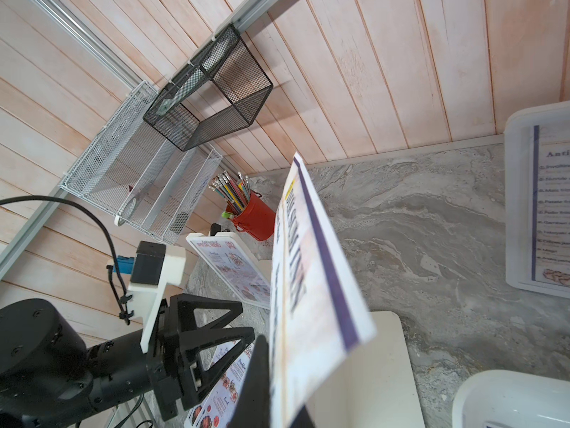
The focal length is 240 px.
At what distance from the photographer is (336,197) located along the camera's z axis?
23.14 inches

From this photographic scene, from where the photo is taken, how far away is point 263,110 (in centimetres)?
64.3

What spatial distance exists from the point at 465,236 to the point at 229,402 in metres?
0.52

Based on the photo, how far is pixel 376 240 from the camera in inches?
18.51

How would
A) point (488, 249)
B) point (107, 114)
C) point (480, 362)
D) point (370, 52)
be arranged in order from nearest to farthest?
point (480, 362) < point (488, 249) < point (370, 52) < point (107, 114)

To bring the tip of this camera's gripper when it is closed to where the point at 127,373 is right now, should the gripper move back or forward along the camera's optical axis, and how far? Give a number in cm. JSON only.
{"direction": "forward", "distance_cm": 12.2}

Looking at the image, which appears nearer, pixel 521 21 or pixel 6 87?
pixel 521 21

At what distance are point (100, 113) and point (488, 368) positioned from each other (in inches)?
38.42

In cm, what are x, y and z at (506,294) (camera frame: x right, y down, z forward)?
(28.3, 9.5, 32.6)

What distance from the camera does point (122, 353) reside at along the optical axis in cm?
22.2

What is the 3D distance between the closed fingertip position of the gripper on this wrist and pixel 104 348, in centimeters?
22.8

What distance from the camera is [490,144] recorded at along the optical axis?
1.405 feet

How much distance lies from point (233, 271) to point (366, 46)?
462mm

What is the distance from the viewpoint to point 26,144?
56.2 cm

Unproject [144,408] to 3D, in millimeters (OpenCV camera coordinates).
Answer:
(-387, 496, 638)

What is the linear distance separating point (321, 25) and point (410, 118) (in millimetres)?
240

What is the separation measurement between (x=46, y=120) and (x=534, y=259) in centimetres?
99.6

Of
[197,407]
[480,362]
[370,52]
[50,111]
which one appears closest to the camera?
[480,362]

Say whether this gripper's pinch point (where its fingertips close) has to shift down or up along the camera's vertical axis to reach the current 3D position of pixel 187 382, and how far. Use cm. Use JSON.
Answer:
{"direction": "down", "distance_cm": 9.8}

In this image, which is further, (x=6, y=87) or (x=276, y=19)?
(x=6, y=87)

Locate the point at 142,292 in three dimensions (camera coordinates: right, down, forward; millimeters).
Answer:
(-139, 70, 224)

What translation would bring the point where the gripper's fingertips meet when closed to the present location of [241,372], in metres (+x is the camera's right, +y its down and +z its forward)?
(-0.090, 0.264, 0.412)

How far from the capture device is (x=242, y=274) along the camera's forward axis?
1.572 feet

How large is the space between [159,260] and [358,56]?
0.45m

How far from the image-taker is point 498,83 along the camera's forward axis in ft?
1.27

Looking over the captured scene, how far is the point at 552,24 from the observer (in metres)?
0.32
